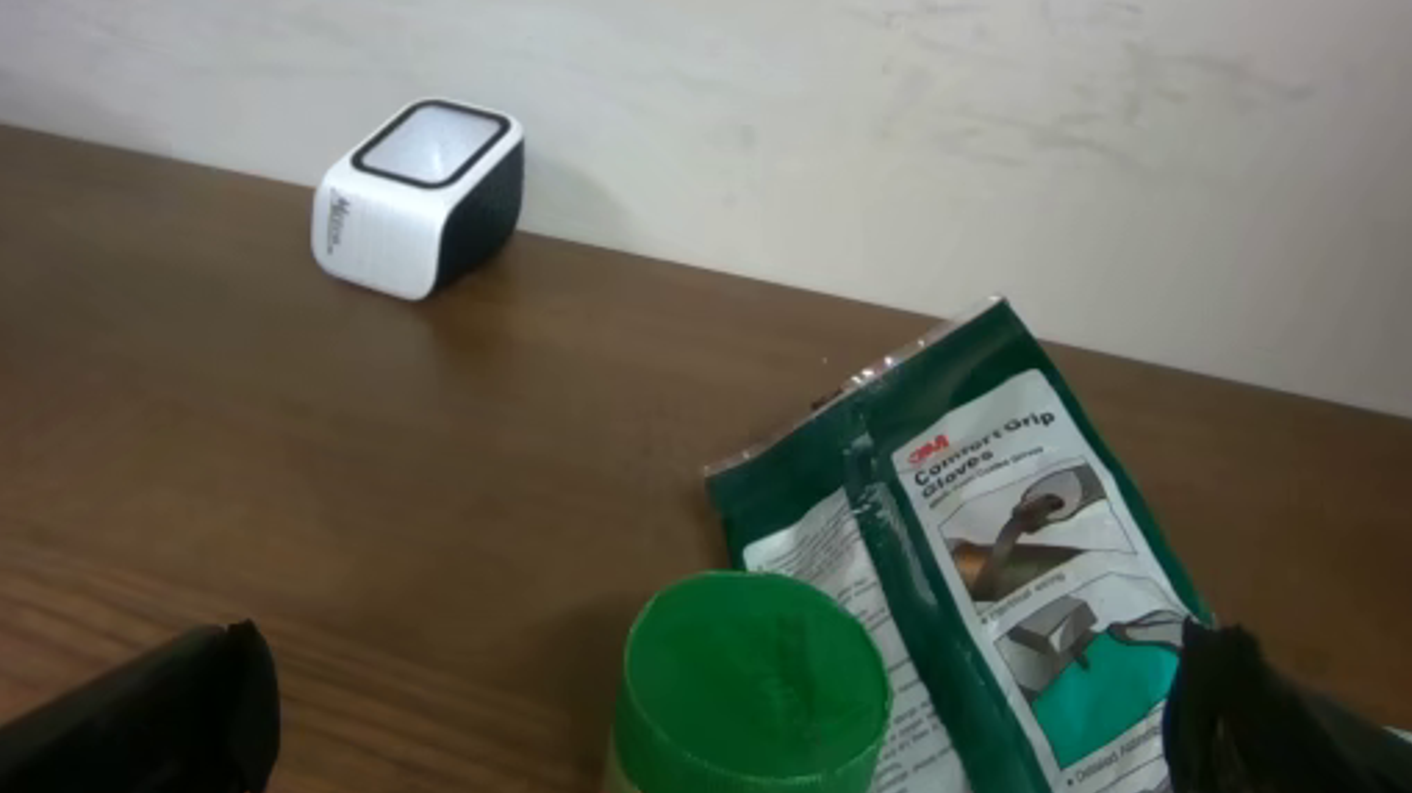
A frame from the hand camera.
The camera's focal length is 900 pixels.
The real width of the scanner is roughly 11.8 centimetres.
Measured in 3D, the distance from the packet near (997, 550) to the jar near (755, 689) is 9.6 centimetres.
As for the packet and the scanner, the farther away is the scanner.
